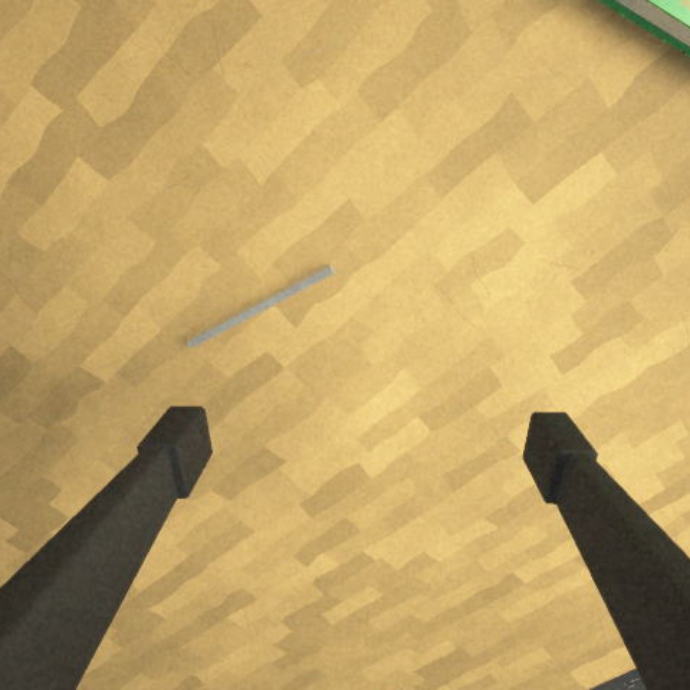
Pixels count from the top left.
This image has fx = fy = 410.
With a tolerance of 2 cm, is the gripper pointed at the driver bit at (262, 305)? True or false? false
In the wrist view, how should the gripper be shifted to sit in line with the spot at pixel (327, 522)? left: 2.3 cm; down: 11.2 cm
Is the spot at pixel (81, 352) rightward of where the gripper currently is? True or false? false
Along the approach vector, what's the offset from the TCP to the driver bit at (262, 305)? 7.0 cm
Along the gripper's axis, how far is the spot at pixel (81, 352) ahead of the jaws? 7.2 cm
